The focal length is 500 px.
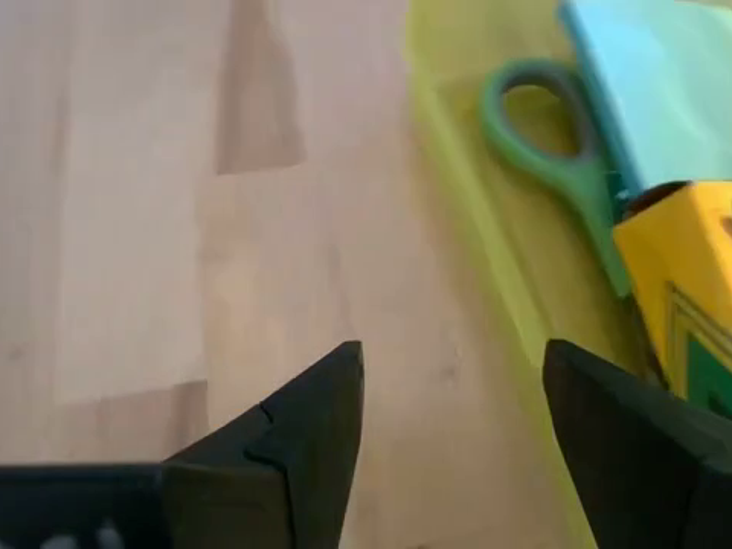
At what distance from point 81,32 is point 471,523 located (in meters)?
0.226

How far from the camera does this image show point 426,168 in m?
0.173

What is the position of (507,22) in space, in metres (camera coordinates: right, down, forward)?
(0.058, -0.104, 0.196)

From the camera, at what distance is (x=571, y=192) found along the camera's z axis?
0.503 ft

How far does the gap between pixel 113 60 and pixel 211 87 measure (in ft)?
0.134

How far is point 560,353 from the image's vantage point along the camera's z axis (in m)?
0.093

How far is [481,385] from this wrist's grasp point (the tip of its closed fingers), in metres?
0.044

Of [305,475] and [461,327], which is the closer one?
[305,475]

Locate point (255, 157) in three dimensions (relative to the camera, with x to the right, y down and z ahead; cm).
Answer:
(-3.8, -4.1, 17.8)

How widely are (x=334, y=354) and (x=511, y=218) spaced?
95 mm

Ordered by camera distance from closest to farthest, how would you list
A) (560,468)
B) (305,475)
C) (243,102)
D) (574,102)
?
1. (305,475)
2. (560,468)
3. (574,102)
4. (243,102)

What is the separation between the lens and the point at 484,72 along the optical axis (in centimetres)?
18.8

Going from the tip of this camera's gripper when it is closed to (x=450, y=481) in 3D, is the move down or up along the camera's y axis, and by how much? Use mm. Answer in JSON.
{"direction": "down", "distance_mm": 40}

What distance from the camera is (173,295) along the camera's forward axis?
0.162 metres

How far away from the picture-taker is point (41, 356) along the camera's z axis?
15.7 cm

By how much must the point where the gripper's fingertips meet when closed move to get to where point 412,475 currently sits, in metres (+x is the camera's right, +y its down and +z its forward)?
(-0.008, 0.038, 0.032)

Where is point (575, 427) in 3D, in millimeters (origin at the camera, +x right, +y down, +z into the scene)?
(38, 28, 85)

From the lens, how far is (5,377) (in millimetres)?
155

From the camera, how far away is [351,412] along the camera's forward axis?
0.089 metres

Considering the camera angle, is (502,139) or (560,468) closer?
(560,468)

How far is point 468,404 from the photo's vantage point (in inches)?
5.70

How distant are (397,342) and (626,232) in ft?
0.244

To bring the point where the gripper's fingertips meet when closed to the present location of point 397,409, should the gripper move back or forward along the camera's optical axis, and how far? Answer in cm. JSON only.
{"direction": "forward", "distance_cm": 3.8}

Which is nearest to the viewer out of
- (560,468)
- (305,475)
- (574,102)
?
(305,475)

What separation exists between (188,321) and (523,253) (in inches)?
4.33

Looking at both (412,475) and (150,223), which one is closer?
(412,475)

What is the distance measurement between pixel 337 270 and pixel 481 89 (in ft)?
0.297
